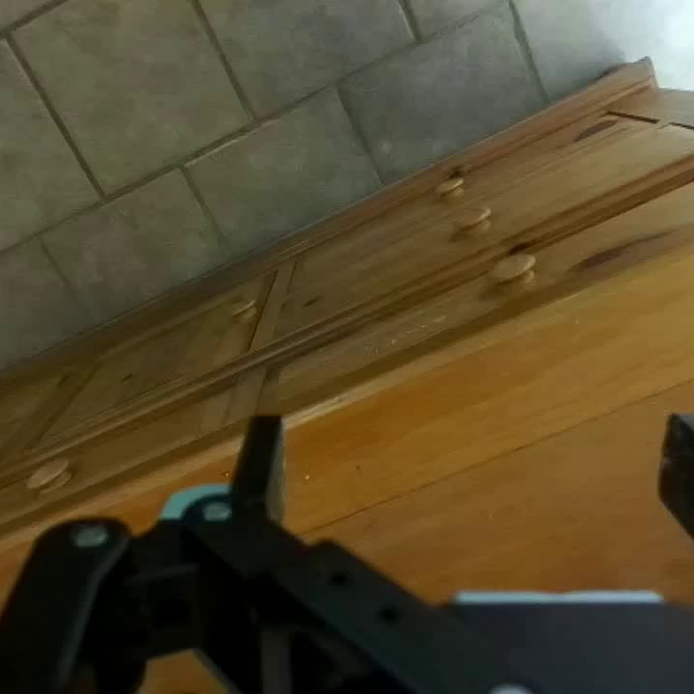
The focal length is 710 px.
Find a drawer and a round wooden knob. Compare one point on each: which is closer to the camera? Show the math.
Drawer: at (351, 271), depth ≈ 92.1 cm
Round wooden knob: at (55, 473), depth ≈ 70.3 cm
Depths: 70.3 < 92.1
Closer to the camera: round wooden knob
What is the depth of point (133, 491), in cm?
51.1
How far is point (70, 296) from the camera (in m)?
1.35
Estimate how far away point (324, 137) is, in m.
1.24
